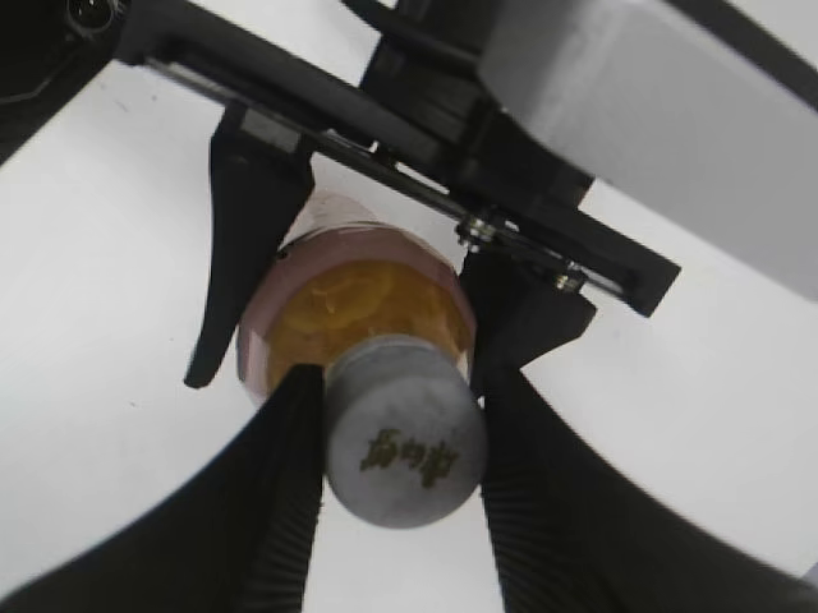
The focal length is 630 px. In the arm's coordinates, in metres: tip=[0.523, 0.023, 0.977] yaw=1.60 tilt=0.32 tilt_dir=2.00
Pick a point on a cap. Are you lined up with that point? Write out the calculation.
Cap: at (405, 447)
Going straight down, the gripper lands at: (406, 414)
Gap right in the picture ≈ -0.004 m
Gap up in the picture ≈ 0.001 m
Picture right, in the arm's axes = (cos(yaw), sin(yaw)) = (cos(1.60), sin(1.60)) = (-0.029, 1.000)
Picture up, in the arm's axes = (-sin(yaw), cos(yaw)) = (-1.000, -0.029)
Move = gap right × picture right + gap up × picture up = -0.004 × (-0.029, 1.000) + 0.001 × (-1.000, -0.029) = (-0.001, -0.004) m
Goal = tip + move = (0.523, 0.023) + (-0.001, -0.004) = (0.522, 0.019) m
Length of the move = √((-0.001)² + (-0.004)²) = 0.004 m
Lined up (within 0.02 m)? 0.004 < 0.02, so yes
